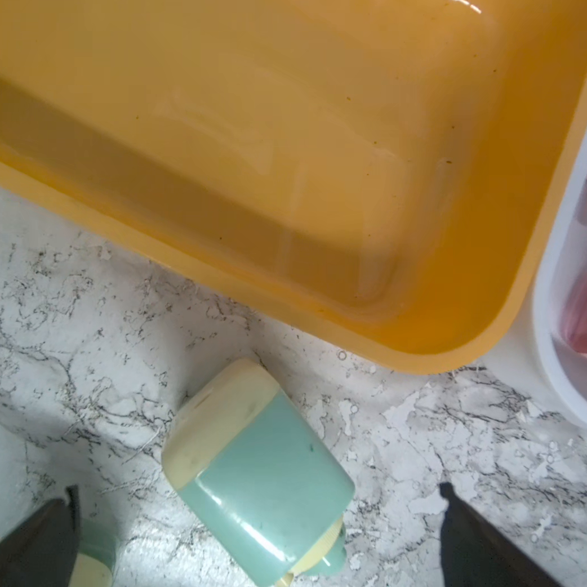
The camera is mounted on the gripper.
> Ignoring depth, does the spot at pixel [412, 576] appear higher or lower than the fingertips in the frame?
lower
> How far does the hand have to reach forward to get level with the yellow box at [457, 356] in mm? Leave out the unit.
69
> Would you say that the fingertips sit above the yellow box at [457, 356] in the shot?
no
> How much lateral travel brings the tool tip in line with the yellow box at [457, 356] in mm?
right by 87
